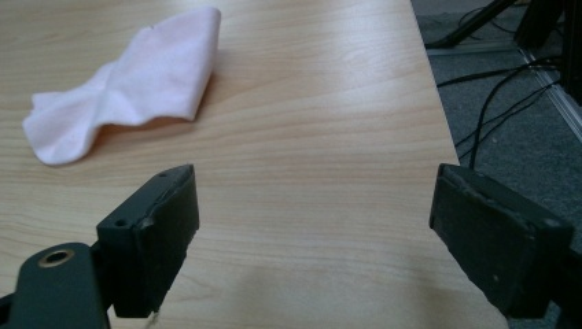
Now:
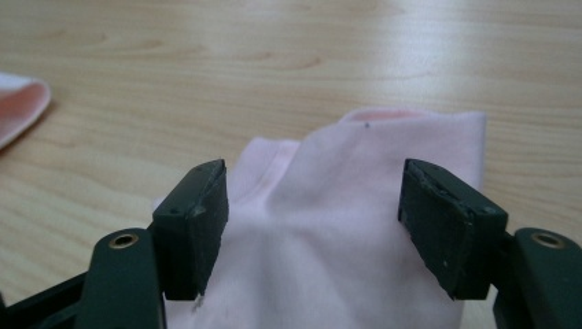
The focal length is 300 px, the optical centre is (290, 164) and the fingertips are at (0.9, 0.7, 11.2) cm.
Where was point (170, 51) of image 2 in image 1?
[64, 37]
